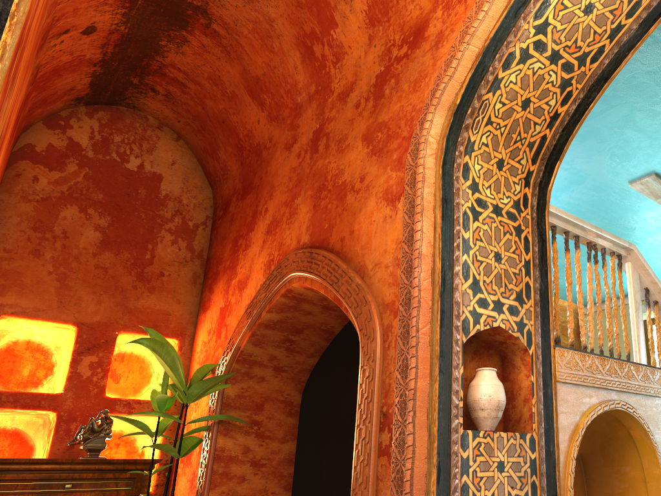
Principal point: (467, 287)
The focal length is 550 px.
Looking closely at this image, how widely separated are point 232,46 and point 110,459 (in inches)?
162

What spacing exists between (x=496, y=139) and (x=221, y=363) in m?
3.54

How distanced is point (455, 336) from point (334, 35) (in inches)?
121

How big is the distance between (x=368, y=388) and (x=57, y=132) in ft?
16.9

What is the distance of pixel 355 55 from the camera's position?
4.64 meters

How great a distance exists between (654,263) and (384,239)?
6.79m

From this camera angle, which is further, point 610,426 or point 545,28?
point 610,426

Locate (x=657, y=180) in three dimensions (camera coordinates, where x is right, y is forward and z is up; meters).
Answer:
(2.31, 6.58, 1.28)

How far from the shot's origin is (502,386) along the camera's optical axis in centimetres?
345

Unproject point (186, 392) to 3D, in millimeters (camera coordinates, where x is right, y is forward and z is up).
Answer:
(-2589, 5176, -987)

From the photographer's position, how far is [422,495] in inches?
113

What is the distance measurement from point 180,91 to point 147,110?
28.0 inches

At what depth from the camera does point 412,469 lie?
289 cm

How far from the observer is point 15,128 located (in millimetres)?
4899

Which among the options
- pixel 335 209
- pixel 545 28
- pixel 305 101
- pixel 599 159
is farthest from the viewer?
pixel 599 159

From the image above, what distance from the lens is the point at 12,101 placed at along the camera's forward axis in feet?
10.2

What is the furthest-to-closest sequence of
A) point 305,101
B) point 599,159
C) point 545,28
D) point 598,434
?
point 599,159 > point 305,101 > point 598,434 > point 545,28

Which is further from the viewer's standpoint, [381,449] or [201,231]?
[201,231]

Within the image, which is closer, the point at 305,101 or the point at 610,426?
the point at 610,426

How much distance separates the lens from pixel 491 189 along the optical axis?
12.5ft

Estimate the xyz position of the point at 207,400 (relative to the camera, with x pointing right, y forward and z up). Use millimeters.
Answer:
(-2603, 5642, -1155)

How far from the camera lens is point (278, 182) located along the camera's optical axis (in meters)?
5.48

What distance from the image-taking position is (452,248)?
343 centimetres
